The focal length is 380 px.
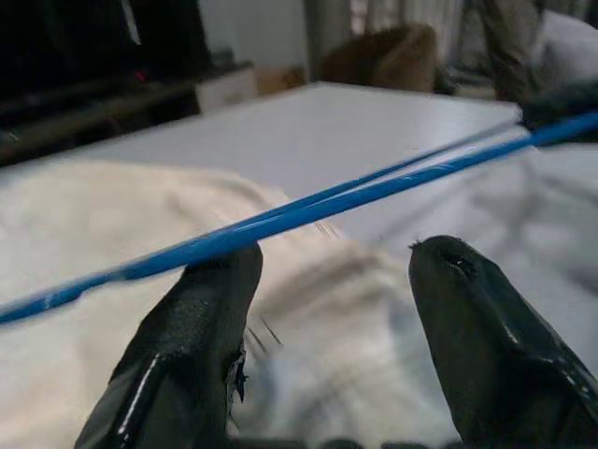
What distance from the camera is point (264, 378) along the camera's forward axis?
16.3 centimetres

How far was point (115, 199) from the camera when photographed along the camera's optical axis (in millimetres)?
359

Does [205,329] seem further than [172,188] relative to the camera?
No

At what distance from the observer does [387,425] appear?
5.40 inches

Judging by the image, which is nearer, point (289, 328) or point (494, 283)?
point (494, 283)

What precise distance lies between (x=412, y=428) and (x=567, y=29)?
3.500 ft

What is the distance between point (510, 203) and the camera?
30.7 centimetres

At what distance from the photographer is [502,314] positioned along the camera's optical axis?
0.065 m

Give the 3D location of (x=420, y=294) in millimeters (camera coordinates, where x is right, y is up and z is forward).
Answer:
(31, -18, 98)

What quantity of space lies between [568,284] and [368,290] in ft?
0.393

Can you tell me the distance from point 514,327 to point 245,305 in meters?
0.053

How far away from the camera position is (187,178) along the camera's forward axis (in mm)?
383

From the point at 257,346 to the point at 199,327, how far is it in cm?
12.2

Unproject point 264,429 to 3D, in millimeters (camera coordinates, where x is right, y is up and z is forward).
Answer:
(-14, -78, 145)

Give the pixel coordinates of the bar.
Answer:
(308, 211)

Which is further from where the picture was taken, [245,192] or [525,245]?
[245,192]

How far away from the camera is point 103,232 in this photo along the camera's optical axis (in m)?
0.315

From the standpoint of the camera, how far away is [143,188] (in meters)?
0.372
